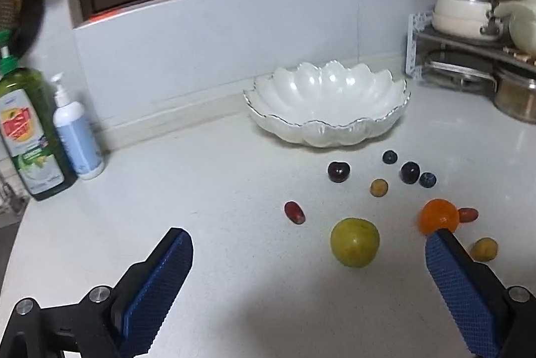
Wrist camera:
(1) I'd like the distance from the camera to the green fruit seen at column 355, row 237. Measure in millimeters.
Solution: 275
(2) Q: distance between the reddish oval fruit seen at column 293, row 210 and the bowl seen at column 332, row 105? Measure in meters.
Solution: 0.30
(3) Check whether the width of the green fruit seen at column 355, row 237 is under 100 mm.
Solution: Yes.
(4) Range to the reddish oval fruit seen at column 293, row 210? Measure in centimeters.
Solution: 35
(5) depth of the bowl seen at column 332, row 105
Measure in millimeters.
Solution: 604
